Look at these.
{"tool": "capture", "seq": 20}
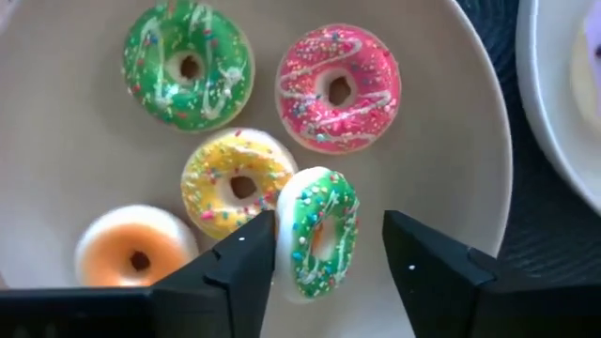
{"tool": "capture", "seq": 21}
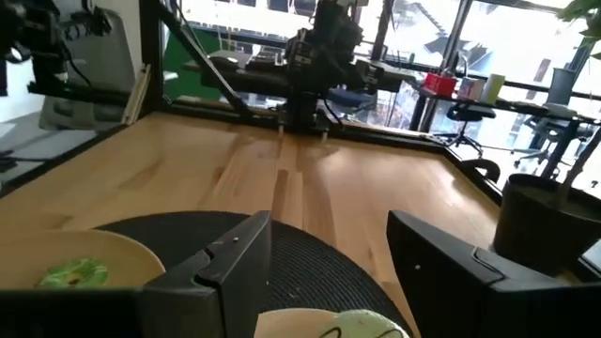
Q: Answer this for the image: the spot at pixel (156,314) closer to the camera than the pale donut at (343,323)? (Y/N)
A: Y.
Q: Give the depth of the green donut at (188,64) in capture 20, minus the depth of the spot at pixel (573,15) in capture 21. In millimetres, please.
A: -237 mm.
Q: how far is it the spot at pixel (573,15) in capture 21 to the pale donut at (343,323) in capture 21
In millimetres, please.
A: 428 mm.
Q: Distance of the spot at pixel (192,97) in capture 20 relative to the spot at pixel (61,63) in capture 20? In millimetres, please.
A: 53 mm.
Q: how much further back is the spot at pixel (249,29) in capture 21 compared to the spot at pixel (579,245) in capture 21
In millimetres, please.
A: 3011 mm.
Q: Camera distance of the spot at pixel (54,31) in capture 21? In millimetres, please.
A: 627 mm.
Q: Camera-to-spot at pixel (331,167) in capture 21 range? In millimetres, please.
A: 591 mm.
